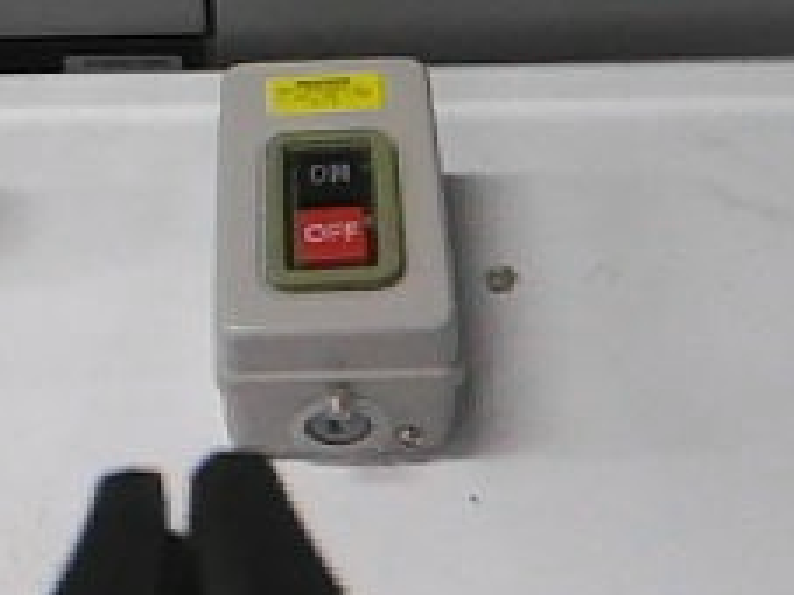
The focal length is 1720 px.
- How far does the grey switch box at (334, 267) extend at its longest?
- approx. 107 mm
- Could you tell me the width of the grey switch box at (334, 267)?
- approx. 55 mm
- What is the depth value of the grey switch box at (334, 267)?
- approx. 408 mm
